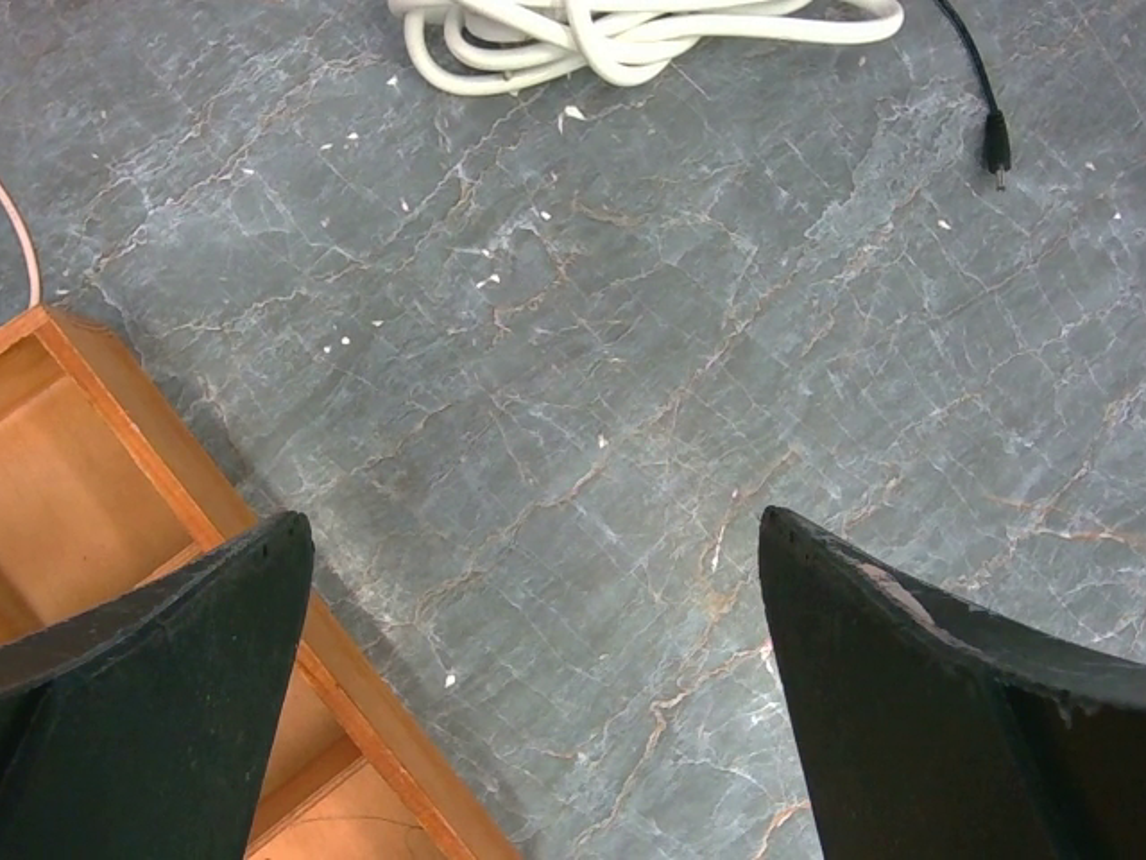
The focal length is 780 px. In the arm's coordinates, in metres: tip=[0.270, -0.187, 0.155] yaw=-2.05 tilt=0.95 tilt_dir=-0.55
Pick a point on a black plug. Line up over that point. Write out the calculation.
Black plug: at (996, 133)
Going straight down, the gripper lands at: (500, 508)
Error right in the image: about 0.206 m
Error up in the image: about 0.153 m
Image right, in the arm's axes = (cos(yaw), sin(yaw)) = (cos(-2.05), sin(-2.05)) = (-0.461, -0.887)
Image up, in the arm's axes = (-sin(yaw), cos(yaw)) = (0.887, -0.461)
Move = error right * image right + error up * image up = 0.206 * (-0.461, -0.887) + 0.153 * (0.887, -0.461) = (0.041, -0.253) m
New position = tip + move = (0.270, -0.187) + (0.041, -0.253) = (0.311, -0.440) m
Distance to move = sqrt(0.041^2 + (-0.253)^2) = 0.256 m
Lined up before the move (within 0.02 m)? 0.256 >= 0.02, so no
